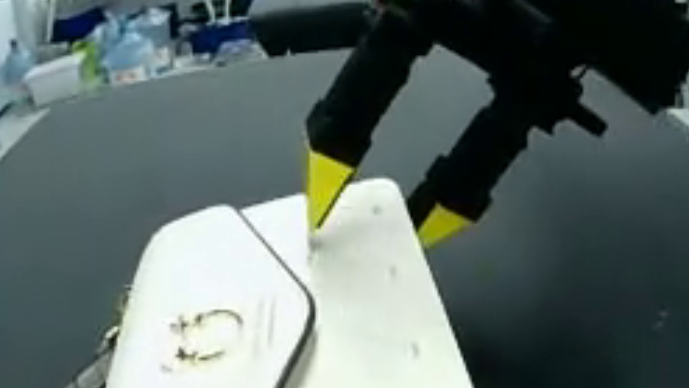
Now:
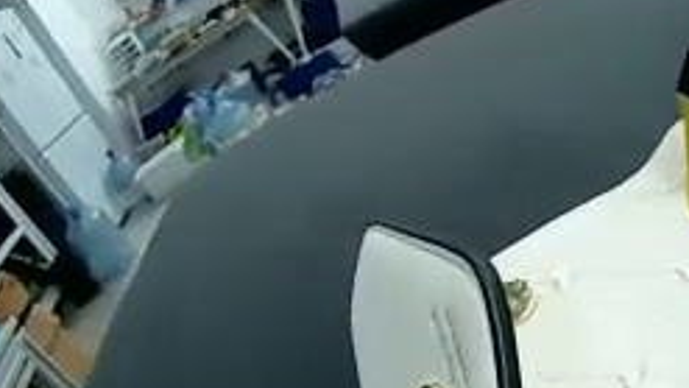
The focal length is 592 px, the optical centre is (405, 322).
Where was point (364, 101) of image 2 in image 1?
[232, 92]
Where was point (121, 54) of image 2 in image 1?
out of view
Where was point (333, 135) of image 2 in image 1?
[184, 112]
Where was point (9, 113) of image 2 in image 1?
out of view
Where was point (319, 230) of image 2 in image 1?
[134, 187]
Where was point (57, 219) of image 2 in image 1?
out of view
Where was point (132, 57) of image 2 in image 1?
out of view
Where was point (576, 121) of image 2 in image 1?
hidden
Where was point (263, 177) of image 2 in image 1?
[117, 127]
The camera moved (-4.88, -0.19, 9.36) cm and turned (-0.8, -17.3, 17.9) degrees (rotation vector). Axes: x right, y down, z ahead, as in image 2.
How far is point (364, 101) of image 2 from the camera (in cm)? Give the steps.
In image 1: (232, 92)
Lens distortion: too large to triangulate
Depth by eye ≈ 56.5 cm
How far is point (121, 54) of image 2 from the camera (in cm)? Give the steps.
In image 1: out of view, so can't triangulate
Depth by eye ≈ 401.3 cm
